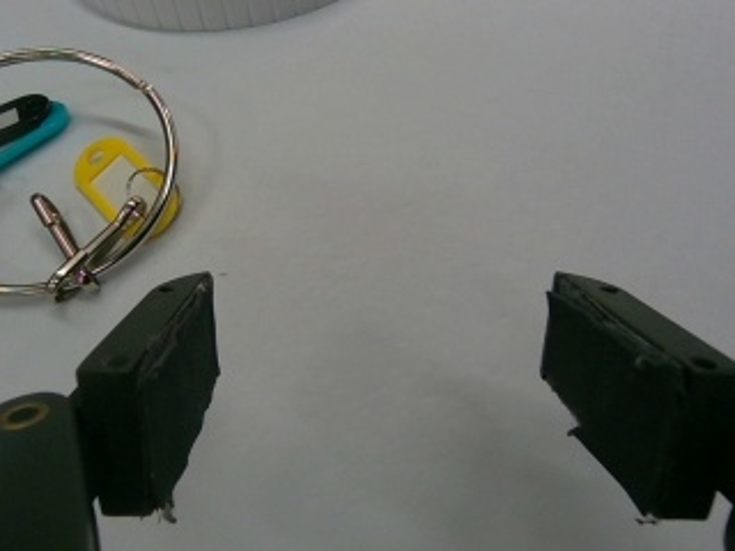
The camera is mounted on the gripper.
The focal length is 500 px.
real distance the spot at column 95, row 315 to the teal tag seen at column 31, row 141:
80 millimeters
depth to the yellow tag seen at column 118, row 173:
160 millimeters
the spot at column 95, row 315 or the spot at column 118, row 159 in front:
The spot at column 95, row 315
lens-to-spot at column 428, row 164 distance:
169 millimeters
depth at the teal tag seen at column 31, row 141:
169 millimeters
